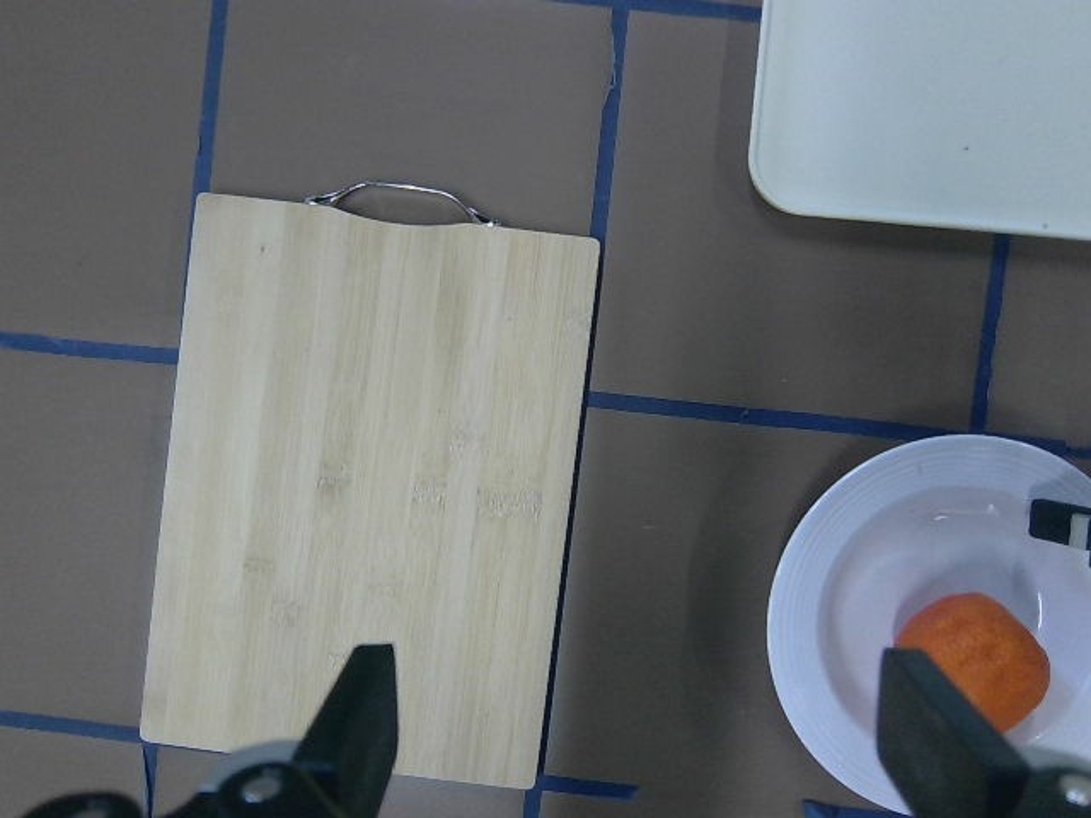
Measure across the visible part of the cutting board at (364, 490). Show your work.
Actual span ≈ 24.2 cm
Opposite edges: (167, 467), (566, 514)
Span in the image = √((566 − 167)² + (514 − 467)²) = 402 px
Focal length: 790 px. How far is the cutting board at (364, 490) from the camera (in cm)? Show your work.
Depth = focal length × actual span / span in the image = 790 × 24.2 / 402 = 47.6 cm
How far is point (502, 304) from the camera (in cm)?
46.7
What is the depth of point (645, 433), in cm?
47.9
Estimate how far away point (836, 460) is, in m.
0.481
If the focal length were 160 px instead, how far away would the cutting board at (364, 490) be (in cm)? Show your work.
Depth = focal length × actual span / span in the image = 160 × 24.2 / 402 = 9.6 cm
